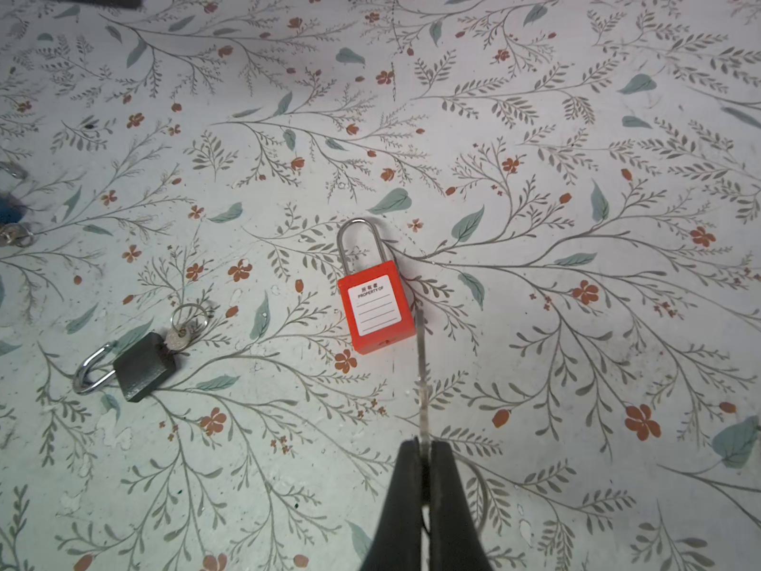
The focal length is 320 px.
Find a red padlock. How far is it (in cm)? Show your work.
Position in the image: (380, 322)
Edges: (339, 292), (398, 273)
Size in pixels = √((398 − 339)² + (292 − 273)²) = 62 px
True size ≈ 3.9 cm
Distance from the camera = focal length × true size / size in pixels = 320 × 3.9 / 62 = 20.1 cm
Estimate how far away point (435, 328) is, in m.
0.211
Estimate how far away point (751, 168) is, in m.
0.233
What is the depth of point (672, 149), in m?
0.244
